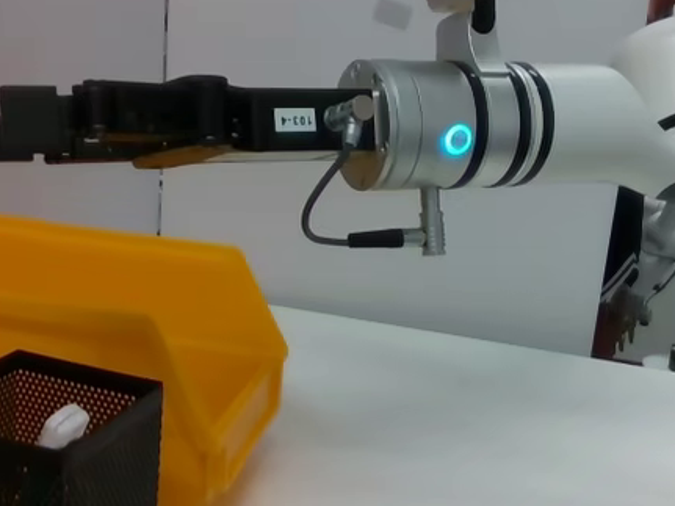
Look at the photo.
Depth to the surface at (661, 245), please. A rough figure will do.

194 centimetres

Find the distance between the surface at (168, 387) and the camera. A rough figure will do.

44 centimetres

What is the distance between the camera and the surface at (22, 187)? A rough figure will do.

66 centimetres

Work out how far the surface at (508, 428) is from the camera's viewpoint. A rough figure will do.

64 centimetres

Need to know the nearer one: the surface at (343, 47) or the surface at (443, 440).

the surface at (443, 440)

Is distance camera to the surface at (326, 477) smaller than 100 centimetres? Yes or no?

yes

Q: distance between the surface at (443, 440) and the surface at (343, 47)? A rough figure will do.

36 centimetres

Please give distance of the surface at (661, 245) from the surface at (168, 387). A rough figure will do.

166 centimetres

